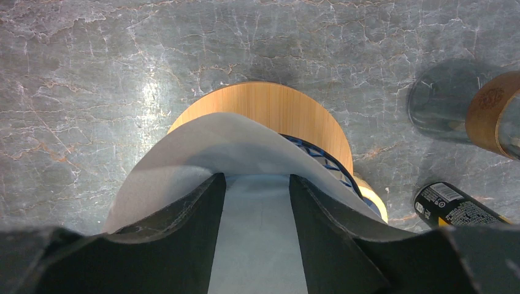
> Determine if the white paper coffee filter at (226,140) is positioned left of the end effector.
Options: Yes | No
Yes
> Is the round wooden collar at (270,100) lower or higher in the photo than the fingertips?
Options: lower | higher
higher
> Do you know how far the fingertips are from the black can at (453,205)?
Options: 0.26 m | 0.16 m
0.26 m
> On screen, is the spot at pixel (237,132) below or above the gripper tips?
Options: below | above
above
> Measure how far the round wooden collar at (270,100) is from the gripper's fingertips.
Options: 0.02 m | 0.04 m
0.04 m
